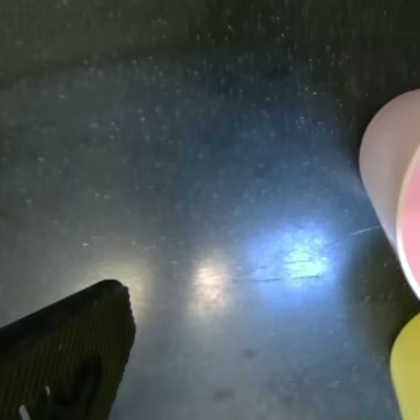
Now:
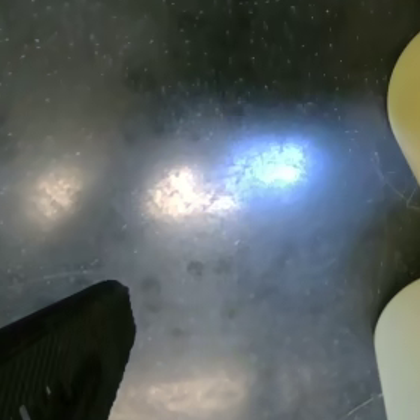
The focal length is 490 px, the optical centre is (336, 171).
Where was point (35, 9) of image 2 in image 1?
[129, 377]
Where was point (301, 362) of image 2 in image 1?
out of view
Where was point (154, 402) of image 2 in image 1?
out of view
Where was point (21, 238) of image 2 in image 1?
out of view
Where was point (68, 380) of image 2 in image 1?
on the gripper
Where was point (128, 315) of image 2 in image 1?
on the gripper
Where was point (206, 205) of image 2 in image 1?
out of view
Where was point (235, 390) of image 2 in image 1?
out of view
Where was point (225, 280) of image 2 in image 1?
out of view
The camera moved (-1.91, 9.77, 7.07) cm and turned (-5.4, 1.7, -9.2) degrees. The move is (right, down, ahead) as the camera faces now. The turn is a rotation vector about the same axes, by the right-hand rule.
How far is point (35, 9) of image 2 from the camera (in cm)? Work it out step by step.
Same point in image 1: (129, 377)
Lens distortion: small
With the camera's turn undone = (129, 377) rotated by (5.4, -1.7, 9.2) degrees = (92, 291)
Disparity in y = 291 - 9 = 282 px
Pixels from centre = 291 - 171 = 120 px
Depth = (focal length × move down - pixels from centre × move ahead) / disparity = (490 × 9.77 - 120 × 7.07) / 282 = (4787.3 - 848.4) / 282 = 3938.9 / 282 = 14.0 cm
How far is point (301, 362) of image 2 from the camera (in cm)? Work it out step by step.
Same point in image 1: out of view, so can't triangulate
Estimated depth ≈ 20.1 cm
